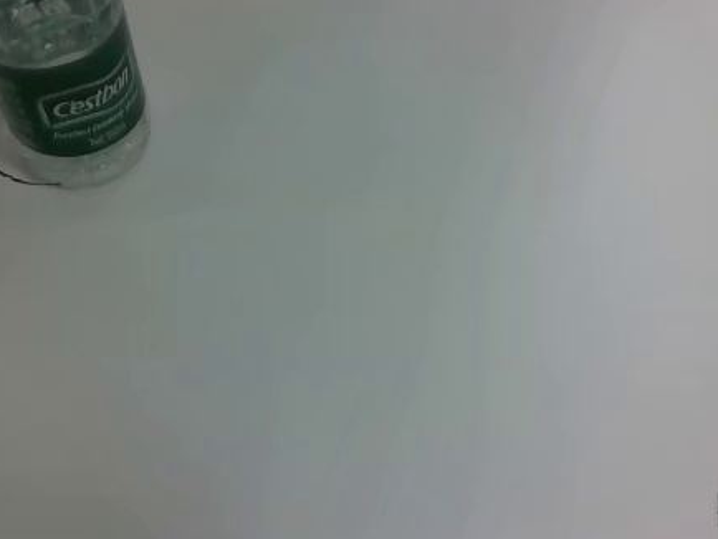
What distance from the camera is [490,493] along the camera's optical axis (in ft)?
1.184

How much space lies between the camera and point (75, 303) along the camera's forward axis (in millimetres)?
399

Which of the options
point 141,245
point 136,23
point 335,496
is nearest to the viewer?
point 335,496

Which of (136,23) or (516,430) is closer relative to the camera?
(516,430)

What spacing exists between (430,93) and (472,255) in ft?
0.312

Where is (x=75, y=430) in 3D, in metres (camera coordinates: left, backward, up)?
(0.105, -0.368, -0.060)

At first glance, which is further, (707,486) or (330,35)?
(330,35)

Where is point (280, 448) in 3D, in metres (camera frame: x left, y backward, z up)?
(0.029, -0.367, -0.066)

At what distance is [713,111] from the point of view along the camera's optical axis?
1.550ft

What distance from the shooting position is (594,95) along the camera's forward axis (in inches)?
18.75

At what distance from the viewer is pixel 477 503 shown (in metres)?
0.358

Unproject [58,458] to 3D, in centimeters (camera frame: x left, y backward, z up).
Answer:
(10.9, -36.1, -6.9)

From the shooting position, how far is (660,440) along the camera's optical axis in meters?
0.375

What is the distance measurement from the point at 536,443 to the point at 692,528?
0.058 m

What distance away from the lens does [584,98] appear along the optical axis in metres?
0.475

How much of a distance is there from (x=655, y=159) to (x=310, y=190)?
155 mm

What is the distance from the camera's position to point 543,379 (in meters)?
0.388

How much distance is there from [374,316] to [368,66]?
0.469 ft

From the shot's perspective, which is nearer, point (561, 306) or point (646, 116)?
point (561, 306)

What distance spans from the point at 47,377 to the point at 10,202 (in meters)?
0.091

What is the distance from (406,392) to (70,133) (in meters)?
0.170

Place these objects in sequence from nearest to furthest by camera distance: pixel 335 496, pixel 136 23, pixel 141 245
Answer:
pixel 335 496 → pixel 141 245 → pixel 136 23

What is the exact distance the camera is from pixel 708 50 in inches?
19.52
